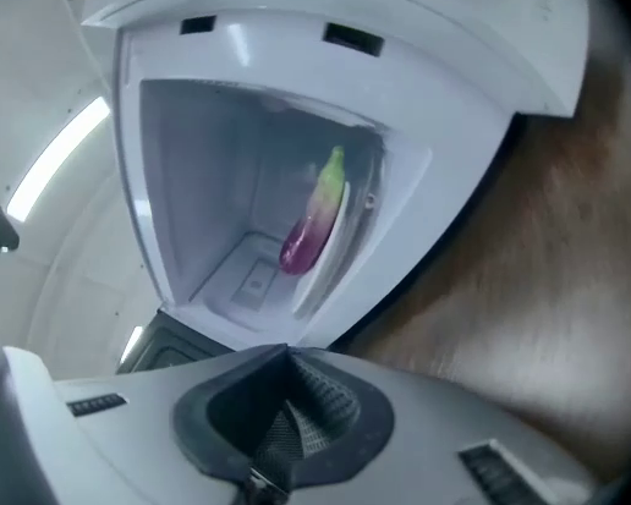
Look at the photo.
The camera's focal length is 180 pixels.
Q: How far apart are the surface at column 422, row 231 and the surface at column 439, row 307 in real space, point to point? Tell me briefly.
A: Roughly 0.046 meters.
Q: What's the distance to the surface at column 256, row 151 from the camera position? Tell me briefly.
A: The depth is 0.287 meters.
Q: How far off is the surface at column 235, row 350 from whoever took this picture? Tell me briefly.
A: Looks like 0.223 meters.
